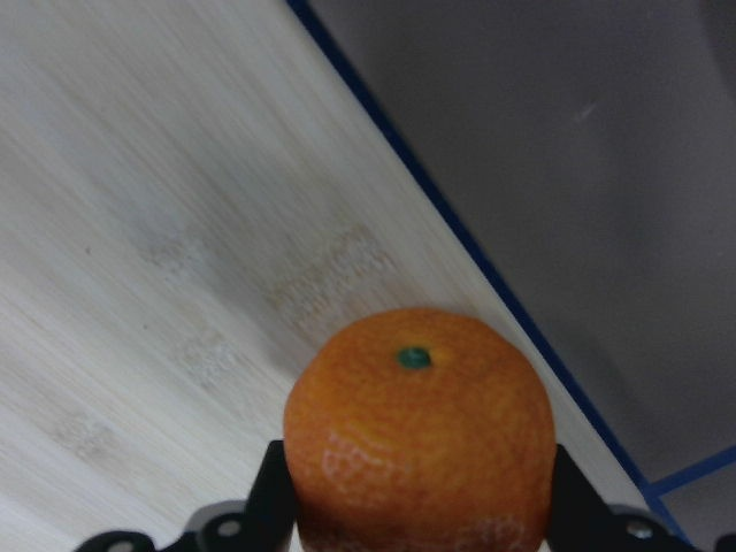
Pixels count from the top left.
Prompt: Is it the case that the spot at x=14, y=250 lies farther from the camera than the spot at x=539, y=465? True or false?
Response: True

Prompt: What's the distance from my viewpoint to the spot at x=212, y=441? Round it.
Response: 18 centimeters, roughly.

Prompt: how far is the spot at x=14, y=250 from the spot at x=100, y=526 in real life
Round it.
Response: Somewhere around 12 centimeters.

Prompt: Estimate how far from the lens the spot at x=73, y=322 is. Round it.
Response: 16 centimeters, roughly.

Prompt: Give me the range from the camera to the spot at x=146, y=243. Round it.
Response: Around 15 centimeters.

